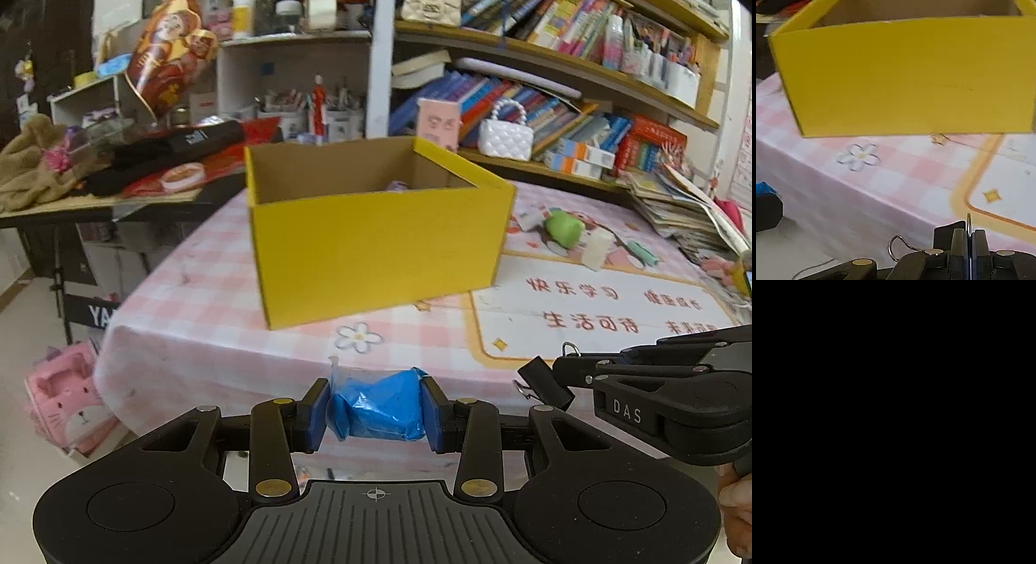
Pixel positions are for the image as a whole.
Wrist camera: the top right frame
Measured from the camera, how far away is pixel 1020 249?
0.207 meters

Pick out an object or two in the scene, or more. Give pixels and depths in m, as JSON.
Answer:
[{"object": "box", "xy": [911, 72], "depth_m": 0.277}, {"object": "pink checked tablecloth", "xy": [897, 183], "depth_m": 0.276}]

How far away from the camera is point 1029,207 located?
0.233 metres

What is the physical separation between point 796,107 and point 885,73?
103 millimetres

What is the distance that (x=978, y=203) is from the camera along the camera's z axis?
24.6 centimetres

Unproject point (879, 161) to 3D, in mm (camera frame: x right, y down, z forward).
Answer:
(-15, 19, 301)

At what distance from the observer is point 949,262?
0.317 ft

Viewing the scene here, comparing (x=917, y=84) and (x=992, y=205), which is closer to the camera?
(x=992, y=205)

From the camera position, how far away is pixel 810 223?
381mm

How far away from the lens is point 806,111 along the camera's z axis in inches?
12.71

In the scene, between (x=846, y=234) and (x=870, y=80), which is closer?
(x=870, y=80)

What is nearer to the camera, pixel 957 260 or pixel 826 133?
pixel 957 260

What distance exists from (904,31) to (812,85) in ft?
0.336

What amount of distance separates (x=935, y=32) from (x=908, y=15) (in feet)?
0.726

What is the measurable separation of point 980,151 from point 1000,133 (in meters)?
0.033

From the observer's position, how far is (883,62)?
0.275m

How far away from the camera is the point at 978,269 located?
0.094 meters

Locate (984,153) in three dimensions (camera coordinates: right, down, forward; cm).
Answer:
(7.8, 1.2, 28.7)
